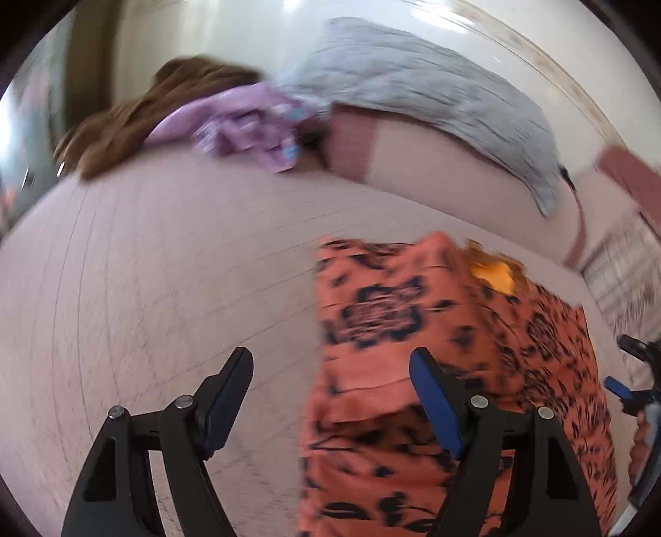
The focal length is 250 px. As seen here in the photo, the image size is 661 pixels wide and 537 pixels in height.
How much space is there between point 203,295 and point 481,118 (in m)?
0.562

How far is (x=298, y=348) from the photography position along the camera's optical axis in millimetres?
215

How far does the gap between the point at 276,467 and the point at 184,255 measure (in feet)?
0.804

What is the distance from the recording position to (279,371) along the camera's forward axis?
19.5cm

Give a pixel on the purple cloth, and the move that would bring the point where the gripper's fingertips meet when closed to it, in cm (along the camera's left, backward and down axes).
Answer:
[248, 128], offset (15.2, -25.9, -32.1)

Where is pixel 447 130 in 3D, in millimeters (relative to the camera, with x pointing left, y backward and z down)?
(-233, -401, -304)

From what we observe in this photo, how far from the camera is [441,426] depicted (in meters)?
0.071

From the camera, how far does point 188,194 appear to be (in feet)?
1.135

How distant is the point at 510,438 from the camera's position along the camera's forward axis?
5.4 cm

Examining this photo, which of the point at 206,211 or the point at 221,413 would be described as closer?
the point at 221,413

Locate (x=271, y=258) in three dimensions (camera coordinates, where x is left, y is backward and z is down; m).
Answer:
(0.069, -0.286, -0.028)

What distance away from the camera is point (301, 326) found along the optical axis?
0.233 m

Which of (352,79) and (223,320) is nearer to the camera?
(223,320)

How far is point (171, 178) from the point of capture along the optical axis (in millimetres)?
375

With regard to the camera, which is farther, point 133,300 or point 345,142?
point 345,142

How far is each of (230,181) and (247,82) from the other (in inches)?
18.01

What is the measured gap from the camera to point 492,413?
0.061 meters

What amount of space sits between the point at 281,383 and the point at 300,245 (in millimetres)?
176

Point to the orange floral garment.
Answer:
[434, 331]
